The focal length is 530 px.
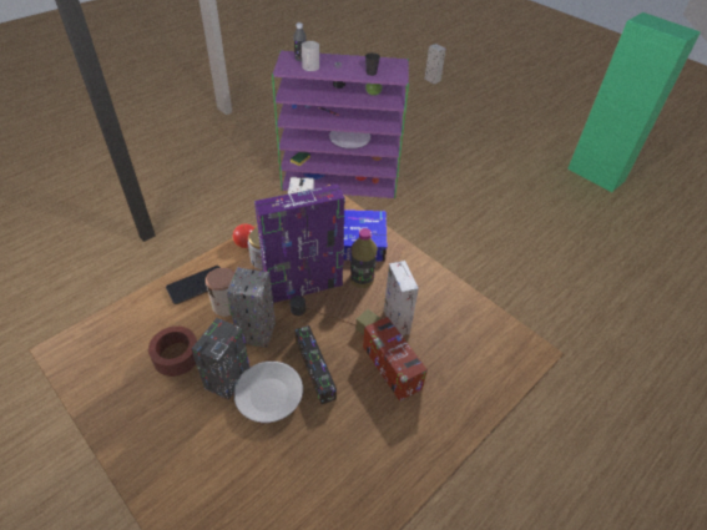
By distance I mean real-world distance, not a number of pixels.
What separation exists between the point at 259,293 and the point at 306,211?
0.692ft

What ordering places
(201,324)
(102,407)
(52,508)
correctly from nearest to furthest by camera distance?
(102,407) → (201,324) → (52,508)

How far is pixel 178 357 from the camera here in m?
1.222

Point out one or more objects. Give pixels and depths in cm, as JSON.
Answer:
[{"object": "box", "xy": [221, 357], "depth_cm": 109.6}, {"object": "plate", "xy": [268, 392], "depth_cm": 121.9}]

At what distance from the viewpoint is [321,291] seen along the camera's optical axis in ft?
4.683

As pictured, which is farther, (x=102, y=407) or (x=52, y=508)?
(x=52, y=508)

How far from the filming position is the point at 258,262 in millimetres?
1444

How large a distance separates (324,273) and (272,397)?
13.46 inches

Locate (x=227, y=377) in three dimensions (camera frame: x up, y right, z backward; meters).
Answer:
(-0.242, -0.272, -1.158)

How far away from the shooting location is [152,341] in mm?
1249

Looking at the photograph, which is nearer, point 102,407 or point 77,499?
point 102,407

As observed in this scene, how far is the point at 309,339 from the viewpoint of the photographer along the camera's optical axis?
4.150 ft

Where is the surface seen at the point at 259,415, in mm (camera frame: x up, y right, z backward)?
(-329, -204, -1170)

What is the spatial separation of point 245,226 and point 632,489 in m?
1.738

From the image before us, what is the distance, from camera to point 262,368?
4.081 ft

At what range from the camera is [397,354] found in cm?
120.2

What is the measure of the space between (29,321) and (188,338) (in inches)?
63.62

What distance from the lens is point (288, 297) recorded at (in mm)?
1399
